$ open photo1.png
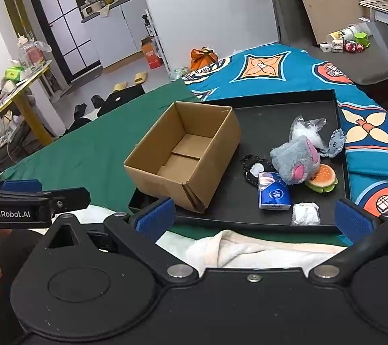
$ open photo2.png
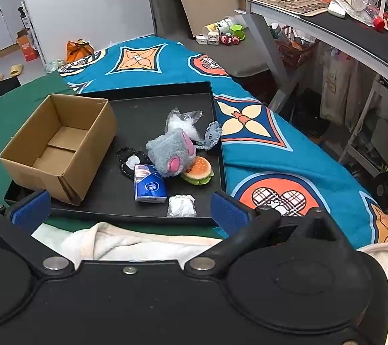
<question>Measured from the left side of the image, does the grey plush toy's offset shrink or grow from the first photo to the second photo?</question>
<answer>Shrink.</answer>
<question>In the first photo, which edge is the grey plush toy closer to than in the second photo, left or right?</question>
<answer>Right.</answer>
